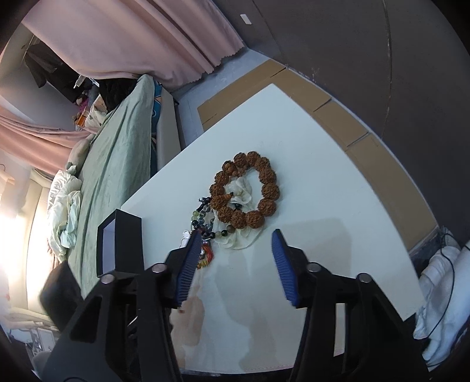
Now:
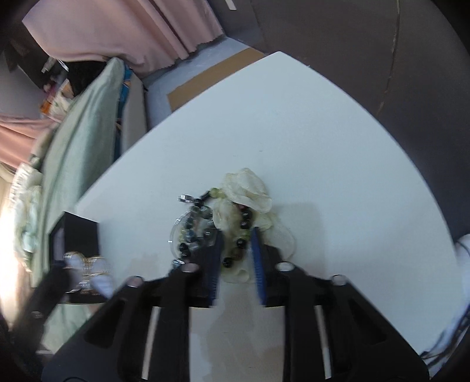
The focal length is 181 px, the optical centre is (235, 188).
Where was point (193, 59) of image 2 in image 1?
[218, 72]
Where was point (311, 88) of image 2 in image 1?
[289, 118]
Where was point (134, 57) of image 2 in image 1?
[162, 73]
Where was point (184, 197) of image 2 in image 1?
[201, 198]
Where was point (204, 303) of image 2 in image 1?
on the gripper
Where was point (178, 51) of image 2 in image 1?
[203, 66]
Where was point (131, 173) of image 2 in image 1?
[168, 183]
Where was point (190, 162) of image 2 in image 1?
[207, 176]
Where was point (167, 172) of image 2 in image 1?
[193, 183]
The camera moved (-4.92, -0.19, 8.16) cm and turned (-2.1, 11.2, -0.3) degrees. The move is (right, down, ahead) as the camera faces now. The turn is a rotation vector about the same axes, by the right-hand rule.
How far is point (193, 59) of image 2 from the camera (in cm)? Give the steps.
Same point in image 1: (218, 72)
Lens distortion: too large to triangulate
Depth by eye ≈ 119.5 cm
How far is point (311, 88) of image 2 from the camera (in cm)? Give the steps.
Same point in image 1: (289, 118)
Lens distortion: too large to triangulate
Depth by eye ≈ 15.4 cm
